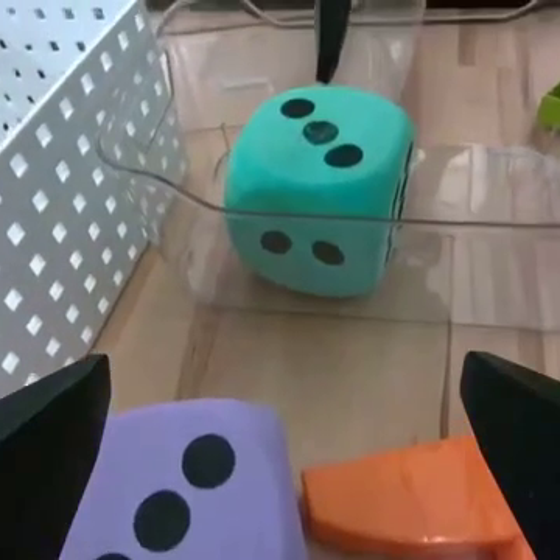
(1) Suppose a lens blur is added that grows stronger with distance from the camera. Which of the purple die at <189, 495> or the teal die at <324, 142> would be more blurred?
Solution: the teal die
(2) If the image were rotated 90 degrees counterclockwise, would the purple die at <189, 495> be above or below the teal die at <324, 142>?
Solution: below
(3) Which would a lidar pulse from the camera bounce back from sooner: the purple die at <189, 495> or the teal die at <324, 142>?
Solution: the purple die
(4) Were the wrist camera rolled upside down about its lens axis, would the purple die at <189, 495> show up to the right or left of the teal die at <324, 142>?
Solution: right
